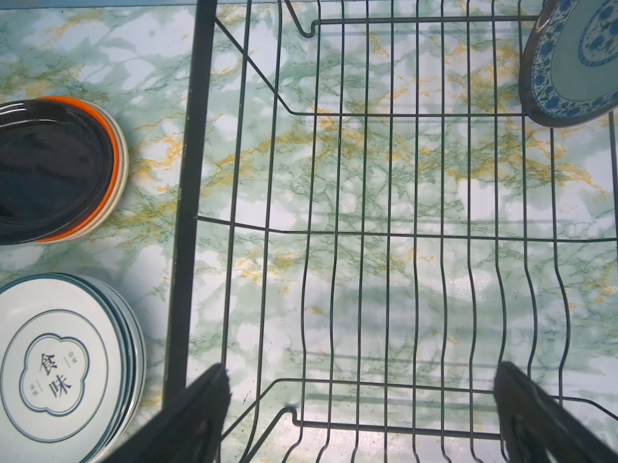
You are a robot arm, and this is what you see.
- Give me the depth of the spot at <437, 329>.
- ~0.262 metres.
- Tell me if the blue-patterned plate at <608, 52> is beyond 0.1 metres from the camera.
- Yes.
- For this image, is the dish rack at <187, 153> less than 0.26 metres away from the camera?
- Yes.
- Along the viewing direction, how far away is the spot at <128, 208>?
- ~0.351 metres.
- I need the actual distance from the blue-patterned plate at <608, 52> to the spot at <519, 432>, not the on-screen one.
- ~0.280 metres.
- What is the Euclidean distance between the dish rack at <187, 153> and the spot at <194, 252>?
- ~0.052 metres.
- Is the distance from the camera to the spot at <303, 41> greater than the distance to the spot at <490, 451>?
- Yes.
